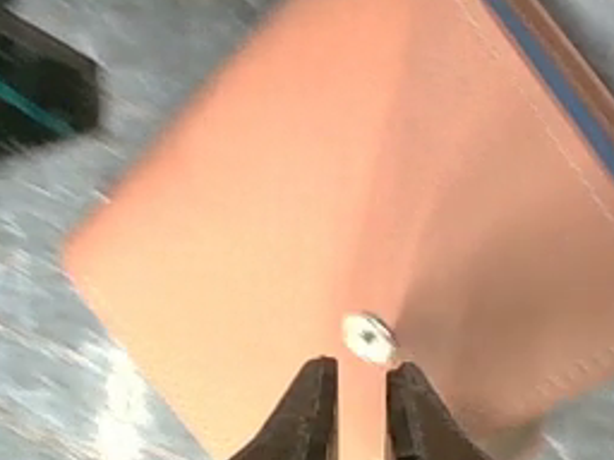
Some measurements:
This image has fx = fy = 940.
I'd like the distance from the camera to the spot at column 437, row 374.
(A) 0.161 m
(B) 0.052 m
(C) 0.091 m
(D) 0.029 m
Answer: (A)
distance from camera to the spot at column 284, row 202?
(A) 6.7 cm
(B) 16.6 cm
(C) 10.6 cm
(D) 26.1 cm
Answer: (B)
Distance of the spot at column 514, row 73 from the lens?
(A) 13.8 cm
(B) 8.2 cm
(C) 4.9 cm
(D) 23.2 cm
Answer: (A)
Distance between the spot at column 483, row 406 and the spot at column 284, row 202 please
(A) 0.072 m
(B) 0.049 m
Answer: (B)
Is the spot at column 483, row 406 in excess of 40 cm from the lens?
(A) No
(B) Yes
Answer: (A)
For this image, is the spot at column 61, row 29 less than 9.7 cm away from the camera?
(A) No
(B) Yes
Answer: (A)
